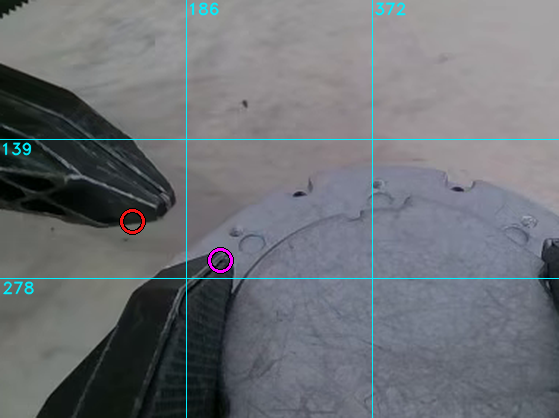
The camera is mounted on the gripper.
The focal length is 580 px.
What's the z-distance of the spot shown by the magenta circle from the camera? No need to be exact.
101 millimeters
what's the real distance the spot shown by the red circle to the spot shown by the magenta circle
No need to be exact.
48 millimeters
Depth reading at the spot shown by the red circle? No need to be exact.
142 millimeters
